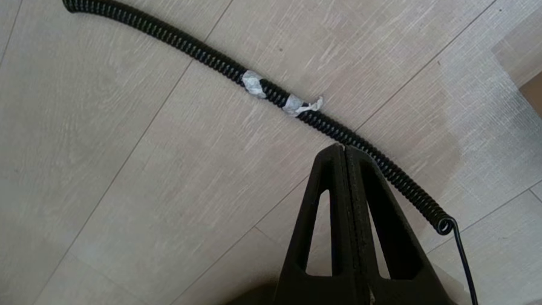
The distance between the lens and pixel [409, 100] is 44.3 cm.
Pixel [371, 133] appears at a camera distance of 47.3 cm.
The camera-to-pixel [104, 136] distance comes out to 59.8 cm.
